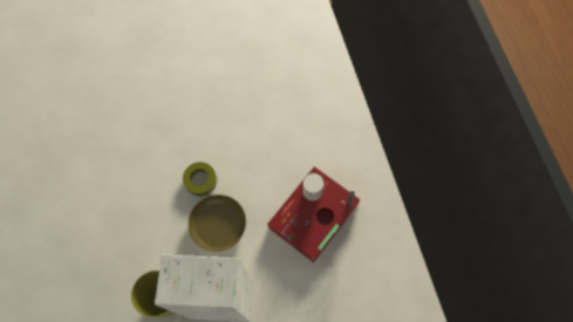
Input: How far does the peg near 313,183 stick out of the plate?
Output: 4.4 centimeters
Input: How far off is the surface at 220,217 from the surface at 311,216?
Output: 15.2 centimeters
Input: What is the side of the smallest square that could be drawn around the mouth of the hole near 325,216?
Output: 3.0 centimeters
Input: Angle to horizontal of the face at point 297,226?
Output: 0°
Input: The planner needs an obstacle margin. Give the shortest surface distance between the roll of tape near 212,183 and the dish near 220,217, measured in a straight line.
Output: 1.1 centimeters
